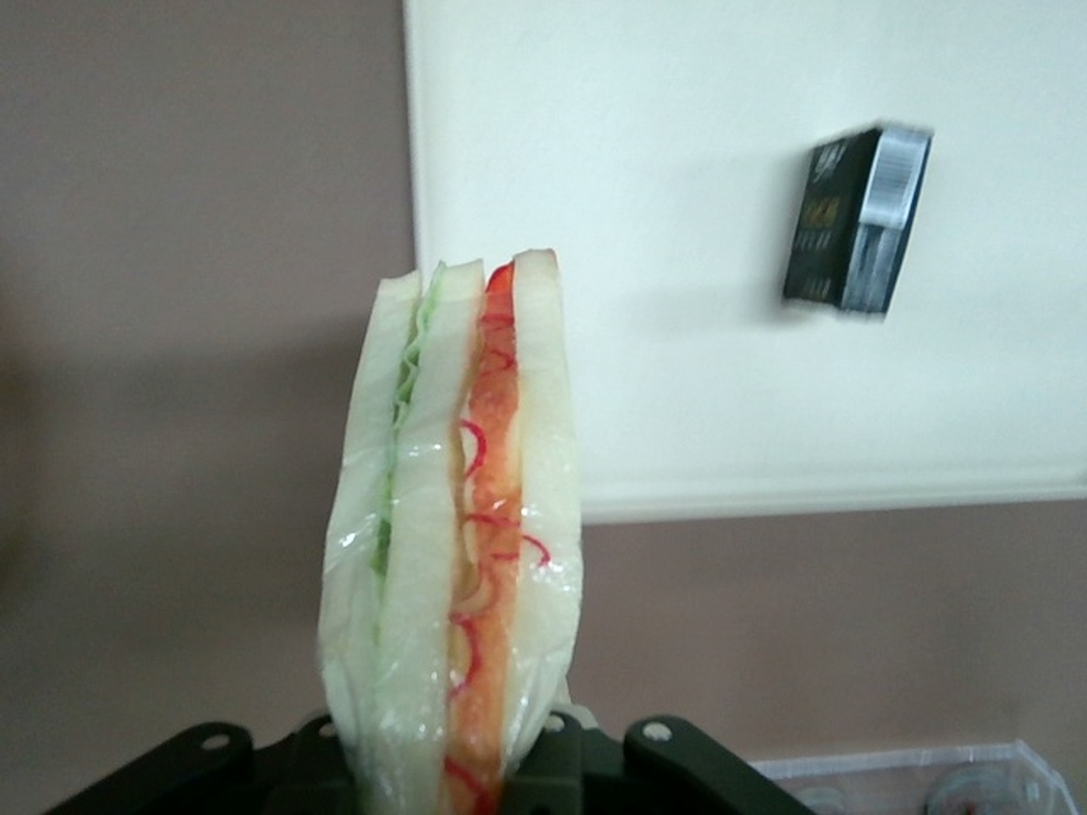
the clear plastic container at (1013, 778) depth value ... 40.6cm.
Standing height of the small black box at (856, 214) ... 5.6cm.
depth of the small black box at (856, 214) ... 25.9cm.
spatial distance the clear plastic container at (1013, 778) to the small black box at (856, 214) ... 37.6cm.
